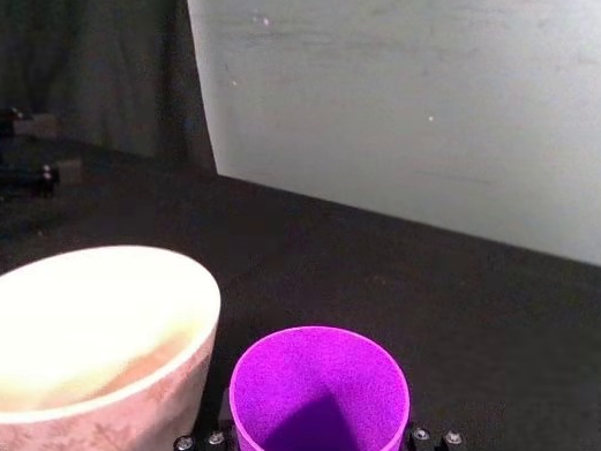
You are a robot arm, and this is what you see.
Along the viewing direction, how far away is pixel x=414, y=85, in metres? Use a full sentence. The estimated depth of pixel x=414, y=85 from the camera is 0.726 m.
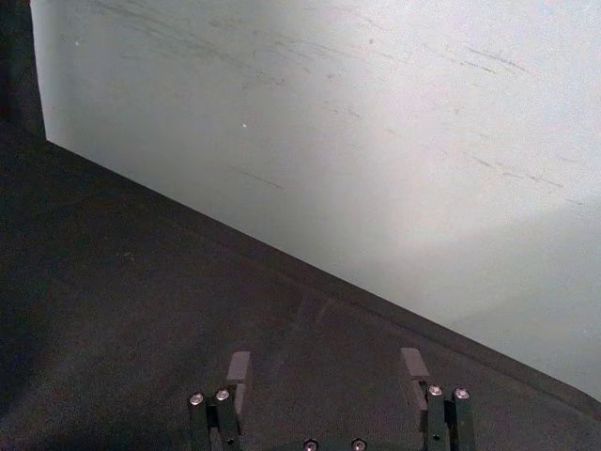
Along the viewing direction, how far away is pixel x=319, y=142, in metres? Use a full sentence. The estimated depth of pixel x=319, y=142 from the camera is 0.677 m.
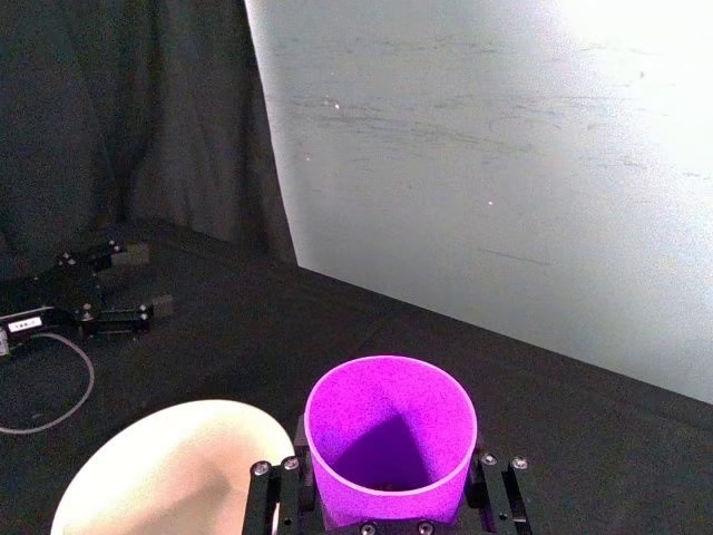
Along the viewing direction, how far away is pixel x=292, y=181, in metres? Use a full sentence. The estimated depth of pixel x=292, y=181 from the camera is 1.000 m.
